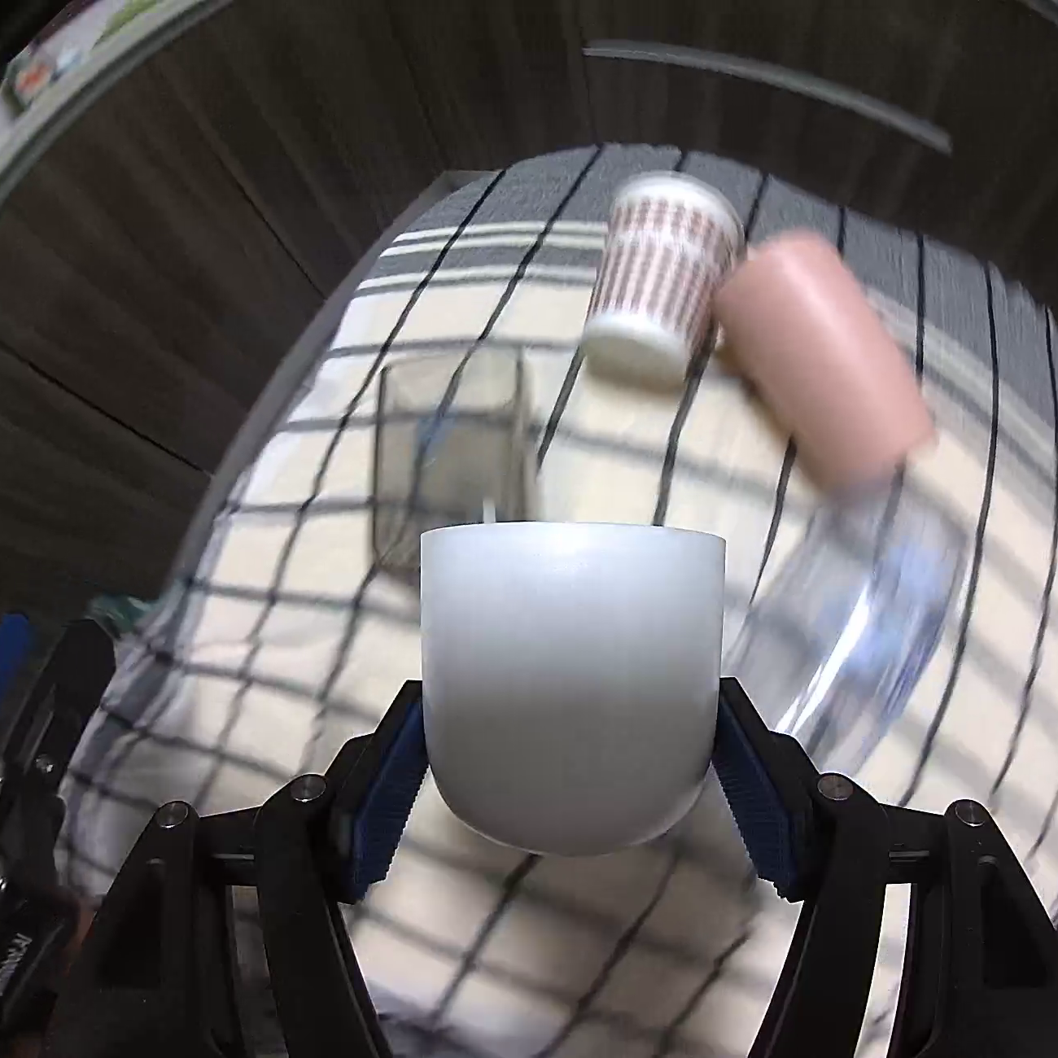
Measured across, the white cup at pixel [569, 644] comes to 0.06 metres.
